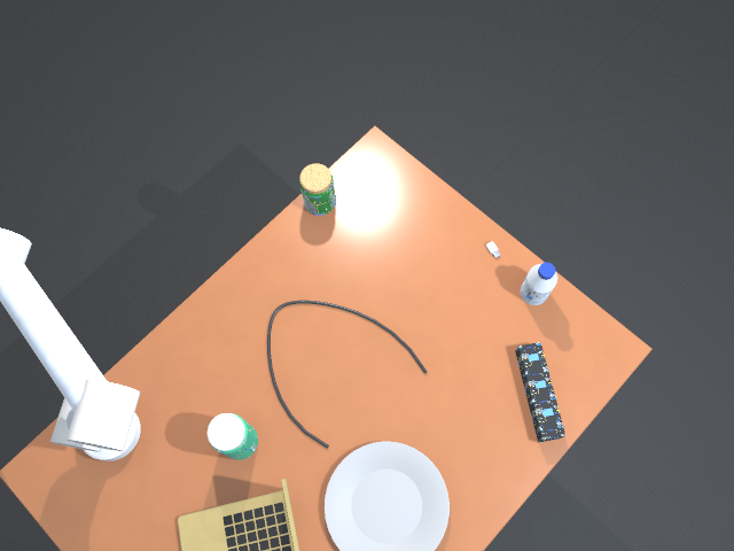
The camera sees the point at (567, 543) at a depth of 2.0 metres.
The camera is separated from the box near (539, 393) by 1.3 metres.
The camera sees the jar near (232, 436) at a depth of 1.2 metres.
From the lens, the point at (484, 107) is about 2.5 metres away.
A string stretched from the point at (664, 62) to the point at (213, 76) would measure 1.6 metres.
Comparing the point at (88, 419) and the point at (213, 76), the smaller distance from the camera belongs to the point at (88, 419).
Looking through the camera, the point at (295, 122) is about 2.5 metres away.
